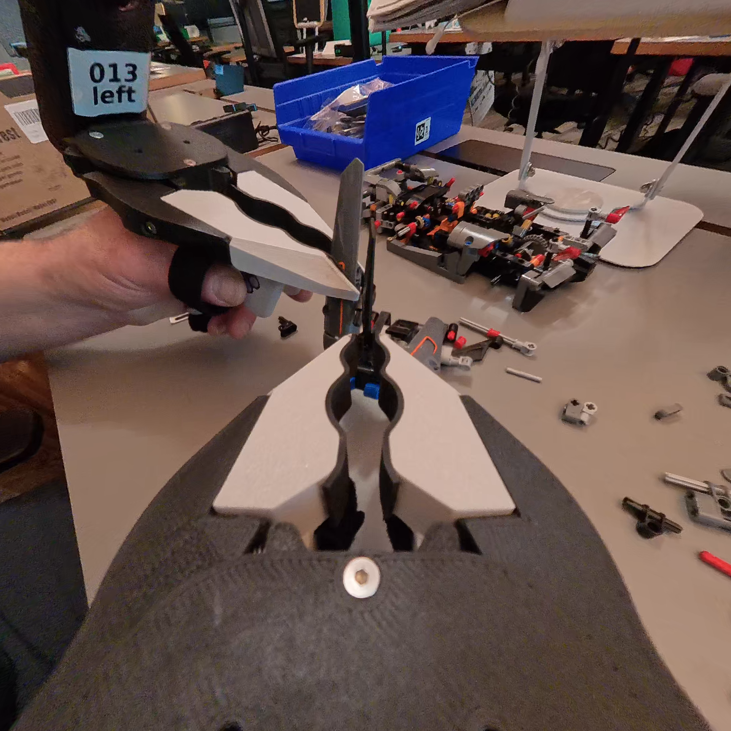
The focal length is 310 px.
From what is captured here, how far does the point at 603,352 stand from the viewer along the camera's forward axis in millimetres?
232

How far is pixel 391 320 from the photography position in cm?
27.3

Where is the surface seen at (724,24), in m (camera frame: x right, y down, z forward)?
(0.247, -0.234, 0.211)

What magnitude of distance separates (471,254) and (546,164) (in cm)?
33.3

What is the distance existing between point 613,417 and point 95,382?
388 mm

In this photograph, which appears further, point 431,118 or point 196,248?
point 431,118

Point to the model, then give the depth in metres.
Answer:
[494,233], 0.262 metres

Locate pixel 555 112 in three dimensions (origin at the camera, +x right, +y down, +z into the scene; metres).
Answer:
(1.079, -1.434, 1.741)

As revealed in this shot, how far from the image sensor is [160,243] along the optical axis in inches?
6.67

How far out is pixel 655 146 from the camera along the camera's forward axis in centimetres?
140.9

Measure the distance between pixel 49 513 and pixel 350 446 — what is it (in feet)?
0.877

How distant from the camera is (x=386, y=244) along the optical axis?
1.165 feet

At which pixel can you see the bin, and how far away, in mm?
(395, 114), 449 mm

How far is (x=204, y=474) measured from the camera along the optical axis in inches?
2.76

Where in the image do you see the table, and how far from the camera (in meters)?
(198, 375), 0.249 meters

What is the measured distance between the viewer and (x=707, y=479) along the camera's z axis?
17.0 centimetres

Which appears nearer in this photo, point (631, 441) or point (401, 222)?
point (631, 441)

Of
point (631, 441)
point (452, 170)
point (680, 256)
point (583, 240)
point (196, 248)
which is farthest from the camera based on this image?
point (452, 170)

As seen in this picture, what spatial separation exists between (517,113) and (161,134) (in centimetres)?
202.8

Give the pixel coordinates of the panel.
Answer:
(348, 209)

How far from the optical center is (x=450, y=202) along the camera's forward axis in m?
0.347
